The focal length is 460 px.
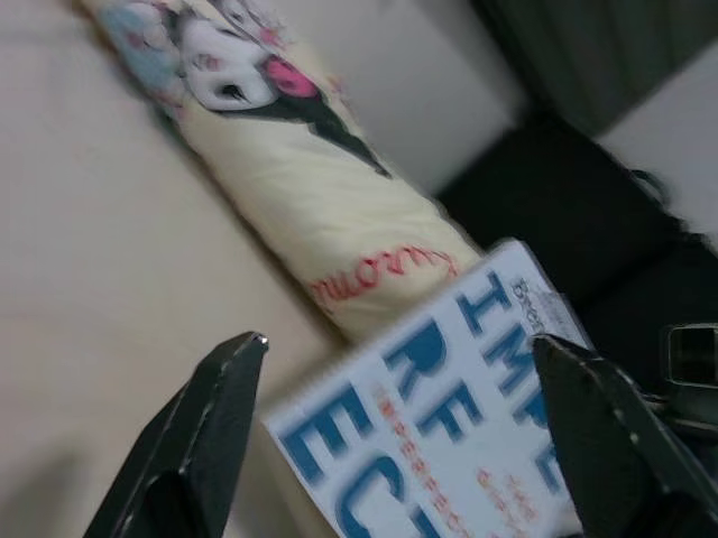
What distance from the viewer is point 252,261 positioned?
0.311 m

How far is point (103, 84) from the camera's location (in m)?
0.320

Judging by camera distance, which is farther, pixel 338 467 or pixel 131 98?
pixel 131 98

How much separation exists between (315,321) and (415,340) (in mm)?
107

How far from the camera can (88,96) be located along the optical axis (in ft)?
0.980

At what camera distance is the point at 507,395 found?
0.833 ft

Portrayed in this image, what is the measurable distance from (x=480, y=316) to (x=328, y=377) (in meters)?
0.100

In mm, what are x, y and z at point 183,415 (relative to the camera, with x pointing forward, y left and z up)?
(76, 30, -25)

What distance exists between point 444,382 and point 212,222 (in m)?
0.184

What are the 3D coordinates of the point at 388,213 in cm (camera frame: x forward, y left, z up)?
(35.9, -2.0, 4.3)

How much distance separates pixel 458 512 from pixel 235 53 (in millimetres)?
331

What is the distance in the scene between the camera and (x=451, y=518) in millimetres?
208

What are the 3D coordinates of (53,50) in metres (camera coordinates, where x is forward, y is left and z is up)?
(0.304, 0.209, 0.146)

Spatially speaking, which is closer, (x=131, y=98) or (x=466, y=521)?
(x=466, y=521)

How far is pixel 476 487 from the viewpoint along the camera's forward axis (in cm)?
22.4

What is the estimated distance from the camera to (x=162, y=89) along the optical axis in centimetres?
34.6

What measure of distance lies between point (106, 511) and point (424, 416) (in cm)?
17.7

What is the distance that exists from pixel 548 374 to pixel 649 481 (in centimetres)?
3.7

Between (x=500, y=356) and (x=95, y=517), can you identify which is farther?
(x=500, y=356)

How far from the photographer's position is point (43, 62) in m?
0.289

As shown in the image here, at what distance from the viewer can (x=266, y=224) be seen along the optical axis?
33.2 centimetres

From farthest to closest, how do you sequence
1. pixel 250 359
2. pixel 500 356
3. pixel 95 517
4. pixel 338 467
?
pixel 500 356, pixel 338 467, pixel 250 359, pixel 95 517

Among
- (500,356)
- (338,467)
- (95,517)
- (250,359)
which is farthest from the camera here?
(500,356)
